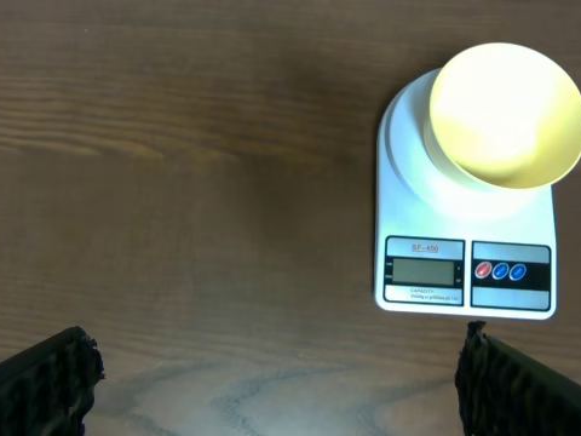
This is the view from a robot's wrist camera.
Q1. If I push the scale located at <465, 237> from its right side, will it move toward the centre or away from the centre of the photo?
A1. toward the centre

Q2. To tow the scale located at <465, 237> further from the centre of the photo, which side of it should the rope be tied to, left or right?
A2. right

